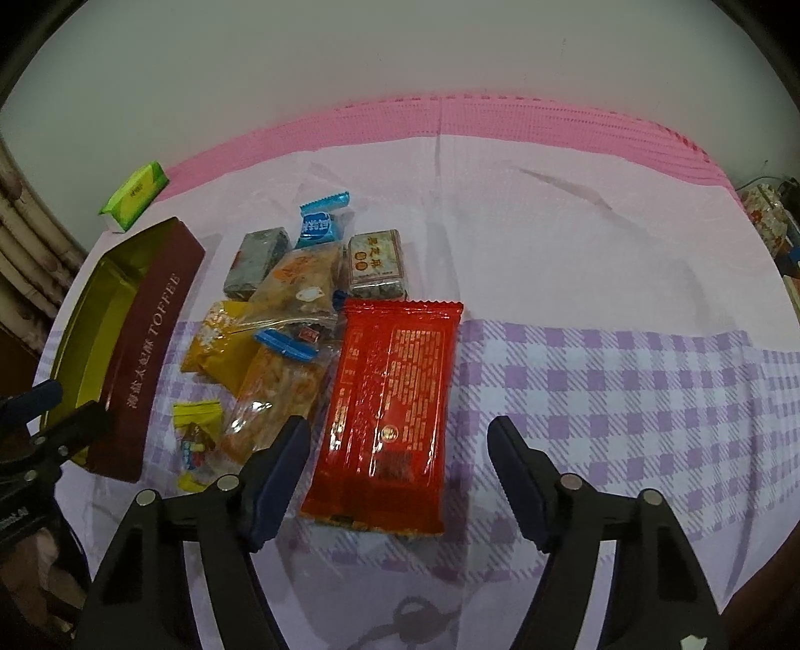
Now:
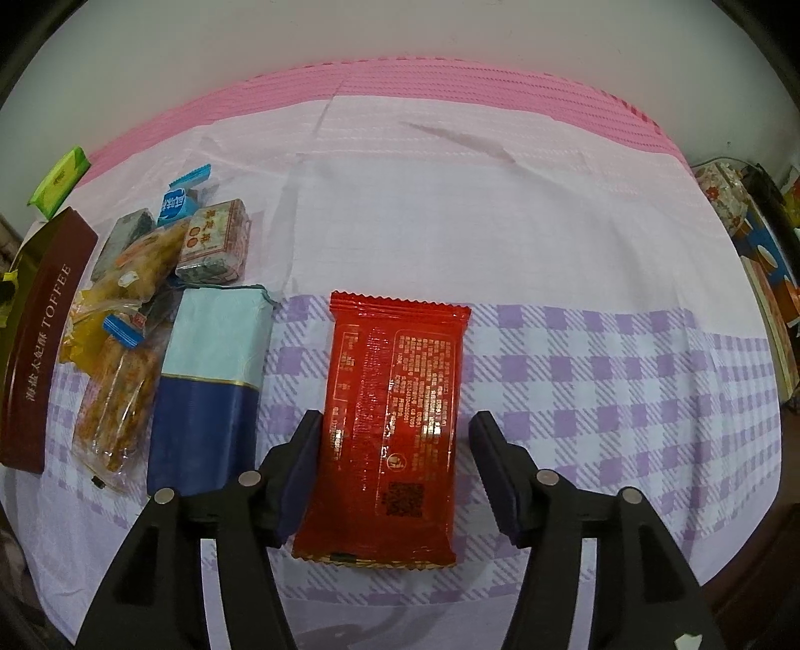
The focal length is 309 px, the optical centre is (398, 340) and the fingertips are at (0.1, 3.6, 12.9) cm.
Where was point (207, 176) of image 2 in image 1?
[346, 203]
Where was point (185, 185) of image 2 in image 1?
[323, 209]
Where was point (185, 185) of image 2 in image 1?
[322, 209]
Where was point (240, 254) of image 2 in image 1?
[407, 281]
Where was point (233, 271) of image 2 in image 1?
[405, 296]
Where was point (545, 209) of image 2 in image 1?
[635, 250]
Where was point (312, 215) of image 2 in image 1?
[462, 251]
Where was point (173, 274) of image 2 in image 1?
[336, 294]
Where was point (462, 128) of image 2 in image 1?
[564, 175]
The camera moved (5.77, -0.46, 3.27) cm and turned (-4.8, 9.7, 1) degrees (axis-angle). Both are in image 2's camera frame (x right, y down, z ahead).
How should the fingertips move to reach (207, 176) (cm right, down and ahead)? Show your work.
In image 1: (346, 203)
Lens distortion: too large to triangulate
Depth ≈ 16.5 cm
Right of the camera ≈ -13.5 cm
Down from the camera ≈ -11.6 cm
Offset = (right, down, depth) - fingertips = (-13.5, -11.6, 16.5) - (0.1, 3.6, 12.9) = (-13.6, -15.2, 3.6) cm
Between the fingers? no
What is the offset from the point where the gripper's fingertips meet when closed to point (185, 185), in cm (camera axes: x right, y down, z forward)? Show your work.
In image 1: (323, 209)
Lens distortion: too large to triangulate
Depth ≈ 16.1 cm
Right of the camera ≈ -15.3 cm
Down from the camera ≈ -11.1 cm
Offset = (right, down, depth) - fingertips = (-15.3, -11.1, 16.1) - (0.1, 3.6, 12.9) = (-15.4, -14.7, 3.2) cm
Between the fingers? no
